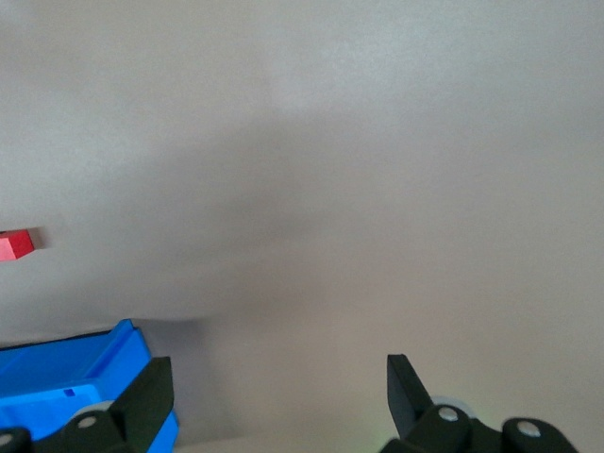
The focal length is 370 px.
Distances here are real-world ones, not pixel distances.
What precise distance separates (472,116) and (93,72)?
492mm

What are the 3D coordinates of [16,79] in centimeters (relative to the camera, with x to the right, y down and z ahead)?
(-37.6, -19.4, 47.4)

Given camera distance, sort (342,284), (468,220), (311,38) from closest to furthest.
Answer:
(311,38) < (468,220) < (342,284)

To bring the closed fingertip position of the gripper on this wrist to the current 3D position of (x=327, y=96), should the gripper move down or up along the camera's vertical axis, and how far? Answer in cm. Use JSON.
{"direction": "up", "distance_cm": 22.8}

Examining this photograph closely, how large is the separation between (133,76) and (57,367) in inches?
16.51

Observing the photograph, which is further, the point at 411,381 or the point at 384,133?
the point at 384,133

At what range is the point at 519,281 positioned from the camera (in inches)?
21.51

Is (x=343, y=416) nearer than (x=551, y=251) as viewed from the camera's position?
No

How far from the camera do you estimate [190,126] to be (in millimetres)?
487

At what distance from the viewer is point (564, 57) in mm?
441

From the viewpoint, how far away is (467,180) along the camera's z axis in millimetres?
498

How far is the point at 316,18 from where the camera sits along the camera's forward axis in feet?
1.433

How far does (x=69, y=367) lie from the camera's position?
1.668 ft

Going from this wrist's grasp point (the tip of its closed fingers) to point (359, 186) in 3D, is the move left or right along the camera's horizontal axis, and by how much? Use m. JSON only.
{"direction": "right", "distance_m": 0.087}

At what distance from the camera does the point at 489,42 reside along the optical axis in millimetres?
439

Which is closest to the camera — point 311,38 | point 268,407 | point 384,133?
point 311,38

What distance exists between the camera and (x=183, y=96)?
0.474 metres

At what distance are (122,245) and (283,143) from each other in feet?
0.955

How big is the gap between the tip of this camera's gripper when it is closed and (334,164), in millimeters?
368

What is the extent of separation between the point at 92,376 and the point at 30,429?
1.176 feet

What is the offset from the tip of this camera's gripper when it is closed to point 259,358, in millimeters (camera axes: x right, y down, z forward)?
(-65, 159, 449)

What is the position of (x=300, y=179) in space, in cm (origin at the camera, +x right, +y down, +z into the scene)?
(-0.5, -6.7, 50.7)

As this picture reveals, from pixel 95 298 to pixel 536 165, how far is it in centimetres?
68.5

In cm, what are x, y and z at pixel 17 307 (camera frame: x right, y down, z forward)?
(-47.2, 13.0, 59.6)

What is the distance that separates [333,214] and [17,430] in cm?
44.6

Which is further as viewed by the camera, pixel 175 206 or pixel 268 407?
pixel 268 407

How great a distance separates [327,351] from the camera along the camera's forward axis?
603 millimetres
